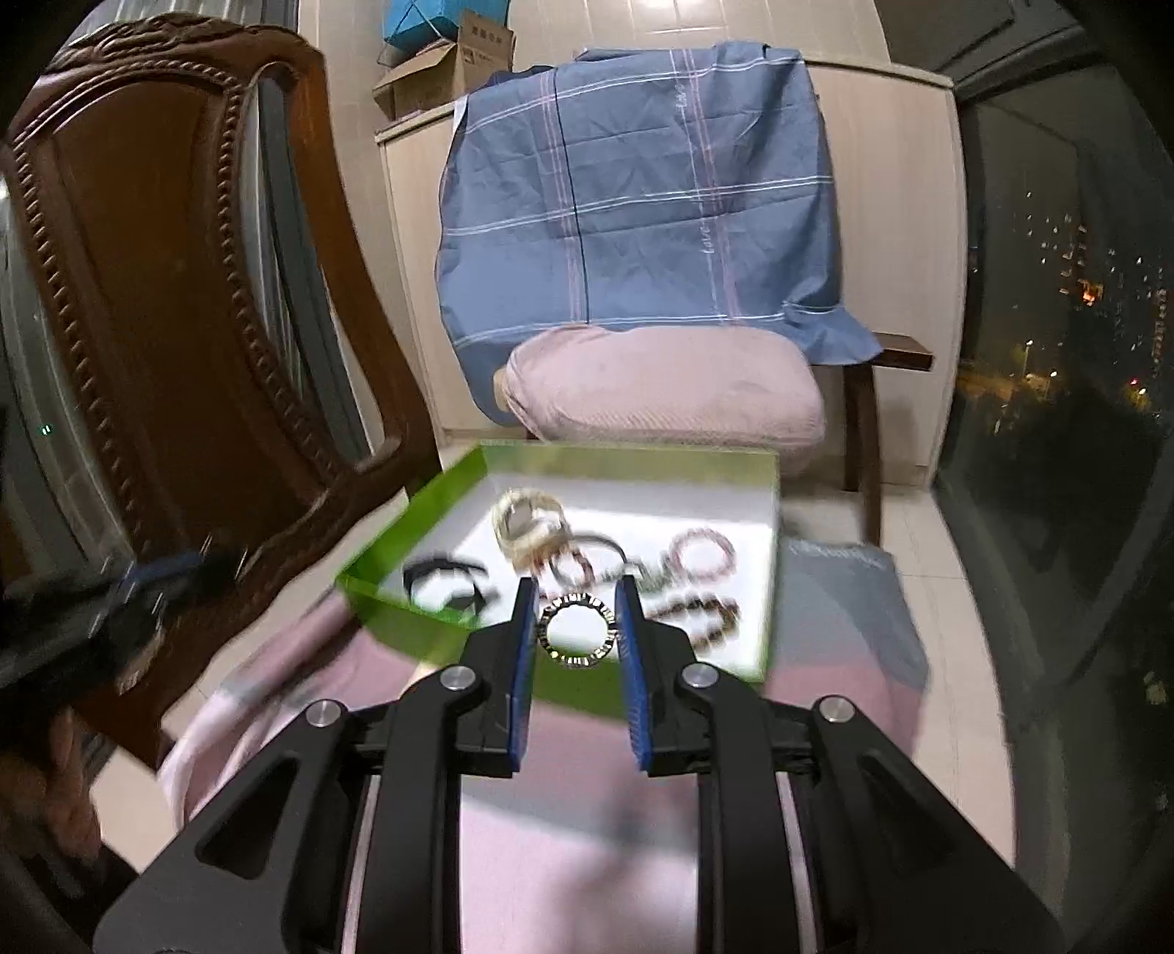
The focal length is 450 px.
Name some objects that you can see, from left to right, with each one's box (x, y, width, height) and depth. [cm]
pink gray tablecloth: [159, 540, 769, 414], 16.7 cm
green box: [338, 441, 441, 278], 25.2 cm
black wristband: [402, 555, 87, 61], 29.7 cm
blue plaid cloth: [436, 43, 444, 380], 87.0 cm
pink cushion: [500, 325, 325, 145], 45.1 cm
brown beaded bracelet: [646, 594, 94, 56], 28.0 cm
wooden chair: [843, 333, 90, 214], 79.2 cm

